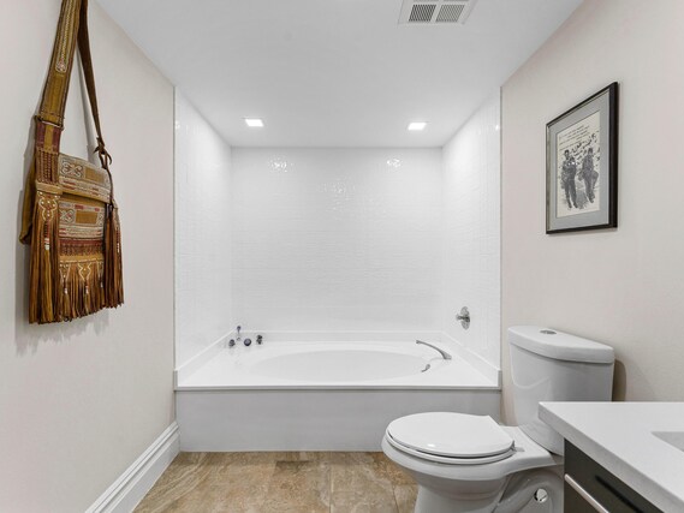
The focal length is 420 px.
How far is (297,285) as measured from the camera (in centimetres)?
368

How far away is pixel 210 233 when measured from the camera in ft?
10.3

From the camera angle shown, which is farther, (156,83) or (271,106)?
(271,106)

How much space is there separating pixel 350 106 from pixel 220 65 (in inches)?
34.4

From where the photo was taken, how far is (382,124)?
3061 mm

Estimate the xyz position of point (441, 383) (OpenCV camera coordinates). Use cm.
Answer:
(61, 78, 252)

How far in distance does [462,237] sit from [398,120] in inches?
39.2

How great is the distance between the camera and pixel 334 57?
206 cm

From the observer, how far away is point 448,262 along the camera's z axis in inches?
138

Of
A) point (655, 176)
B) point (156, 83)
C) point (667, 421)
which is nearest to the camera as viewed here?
point (667, 421)

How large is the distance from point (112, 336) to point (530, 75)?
2.33 meters

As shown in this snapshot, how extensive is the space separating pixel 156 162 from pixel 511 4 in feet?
5.99

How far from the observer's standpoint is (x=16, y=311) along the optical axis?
4.12ft

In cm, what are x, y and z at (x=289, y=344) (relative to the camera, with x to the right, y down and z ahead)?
(-45, 75, 356)

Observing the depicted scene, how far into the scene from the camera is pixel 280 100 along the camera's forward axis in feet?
8.54

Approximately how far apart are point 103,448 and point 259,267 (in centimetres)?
211

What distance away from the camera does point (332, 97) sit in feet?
8.41

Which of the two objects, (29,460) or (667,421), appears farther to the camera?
(29,460)

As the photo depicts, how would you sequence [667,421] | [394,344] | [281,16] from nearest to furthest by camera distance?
[667,421], [281,16], [394,344]

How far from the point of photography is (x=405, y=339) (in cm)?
366

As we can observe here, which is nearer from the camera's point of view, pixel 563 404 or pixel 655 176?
pixel 563 404

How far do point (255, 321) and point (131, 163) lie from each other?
6.63 ft

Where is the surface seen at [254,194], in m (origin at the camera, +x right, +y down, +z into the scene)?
(-0.78, -0.56, 3.70)
